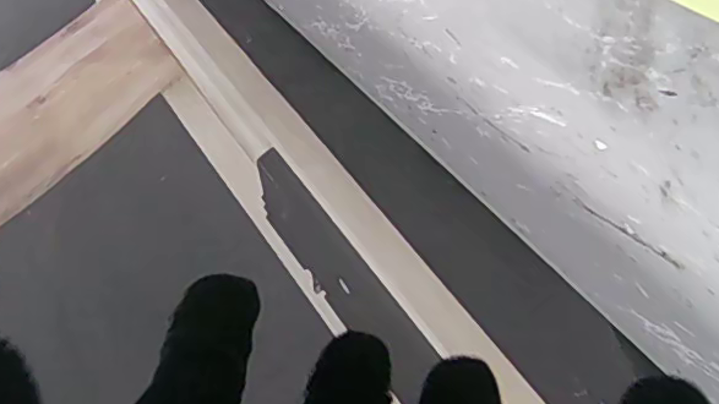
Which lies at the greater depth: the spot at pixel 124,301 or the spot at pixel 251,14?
The spot at pixel 251,14 is further away.
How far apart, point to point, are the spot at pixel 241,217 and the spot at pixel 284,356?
My estimate is 5.6 inches.
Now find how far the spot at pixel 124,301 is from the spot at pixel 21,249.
It comes to 5.8 inches.
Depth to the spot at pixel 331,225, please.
23.9 inches, roughly.
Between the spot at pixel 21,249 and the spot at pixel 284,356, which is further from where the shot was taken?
The spot at pixel 21,249, it's more distant.
